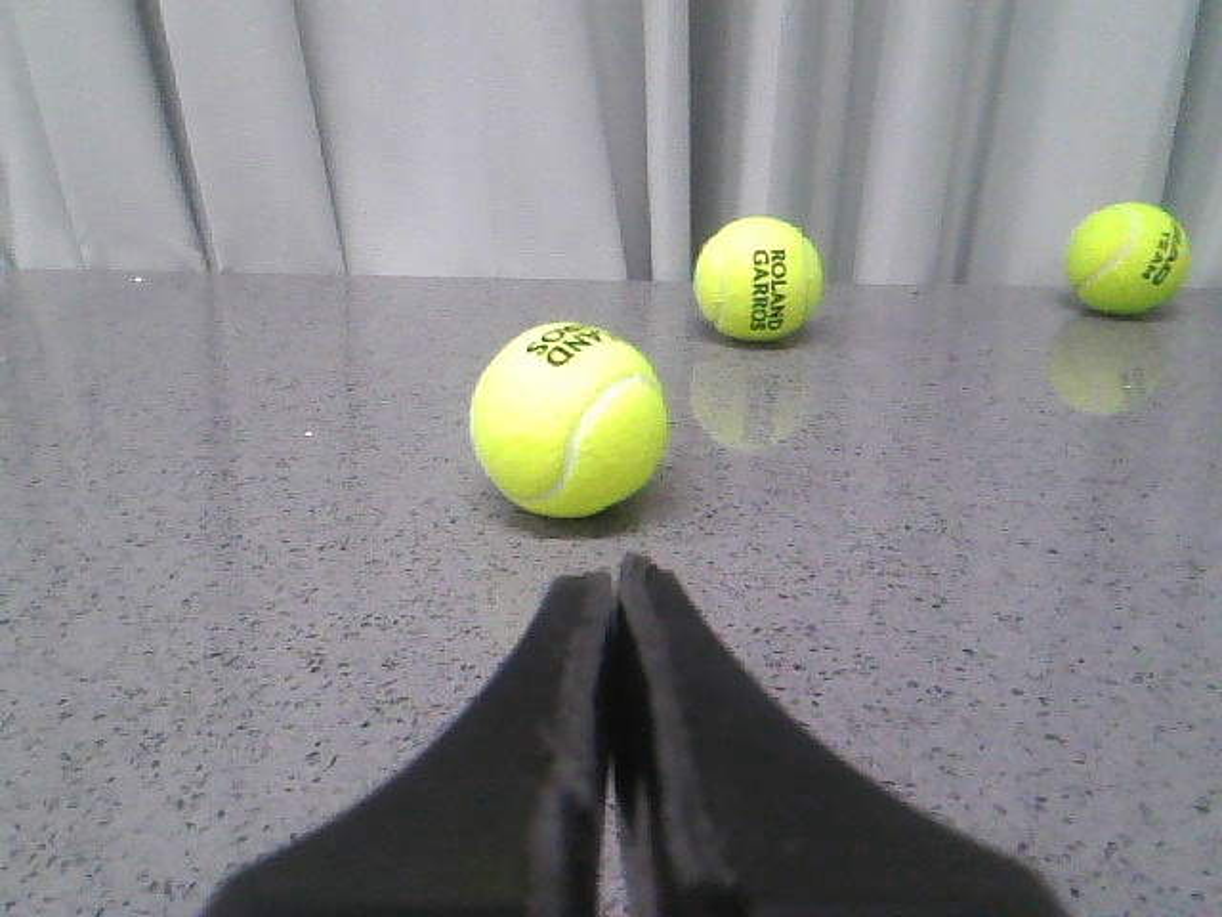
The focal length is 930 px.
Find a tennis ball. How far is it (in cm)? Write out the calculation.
Location: (566, 405)
Edges: (482, 461), (656, 374)
Size in pixels = √((656 - 482)² + (461 - 374)²) = 195 px
Physical size ≈ 6.6 cm
Depth = focal length · physical size / size in pixels = 930 · 6.6 / 195 = 31.5 cm
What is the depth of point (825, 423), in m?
0.411
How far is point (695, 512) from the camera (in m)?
0.335
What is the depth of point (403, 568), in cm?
30.0
